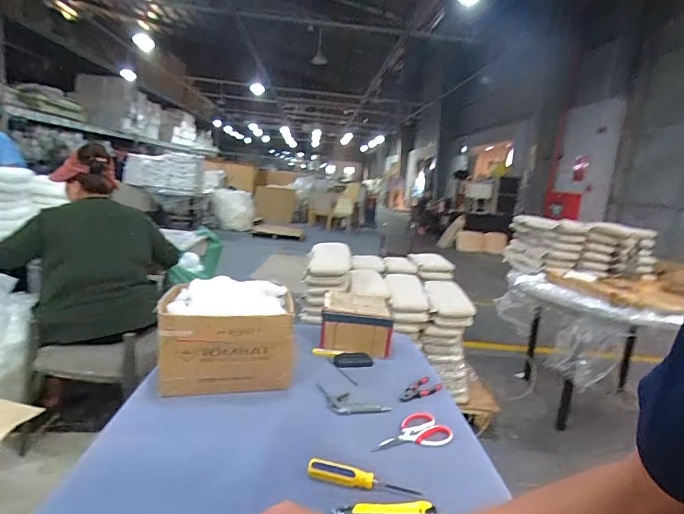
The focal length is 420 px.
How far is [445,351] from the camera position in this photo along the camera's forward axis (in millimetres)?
2224

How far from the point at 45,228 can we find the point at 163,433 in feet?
4.372

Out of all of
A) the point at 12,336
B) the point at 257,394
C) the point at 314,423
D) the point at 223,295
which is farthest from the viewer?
the point at 12,336

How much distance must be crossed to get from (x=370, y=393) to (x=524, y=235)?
2014mm

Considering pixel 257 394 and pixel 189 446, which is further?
pixel 257 394

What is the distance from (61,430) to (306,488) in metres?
1.763

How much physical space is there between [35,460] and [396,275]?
6.400 ft

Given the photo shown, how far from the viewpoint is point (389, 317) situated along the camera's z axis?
4.145 ft

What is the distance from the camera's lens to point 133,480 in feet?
2.252

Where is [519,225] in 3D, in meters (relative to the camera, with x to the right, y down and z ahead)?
(1.163, -0.207, 2.730)

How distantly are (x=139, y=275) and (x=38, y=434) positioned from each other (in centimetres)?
79.8

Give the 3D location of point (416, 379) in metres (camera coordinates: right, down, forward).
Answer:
(0.202, 0.332, 1.126)

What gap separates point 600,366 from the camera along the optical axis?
2179mm

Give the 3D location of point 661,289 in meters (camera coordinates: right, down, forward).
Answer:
(1.788, 0.180, 2.327)

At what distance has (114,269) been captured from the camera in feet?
6.417

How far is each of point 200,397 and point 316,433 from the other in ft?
0.969

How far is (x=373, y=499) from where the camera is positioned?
685 millimetres

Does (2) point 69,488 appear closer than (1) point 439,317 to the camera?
Yes

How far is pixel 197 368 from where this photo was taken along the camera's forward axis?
93.6cm

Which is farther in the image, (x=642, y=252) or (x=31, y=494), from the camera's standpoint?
(x=642, y=252)

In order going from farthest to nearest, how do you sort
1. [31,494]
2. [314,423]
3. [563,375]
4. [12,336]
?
[563,375] > [12,336] > [31,494] > [314,423]

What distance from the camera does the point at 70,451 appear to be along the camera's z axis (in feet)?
6.067

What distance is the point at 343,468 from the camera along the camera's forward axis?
0.728 metres
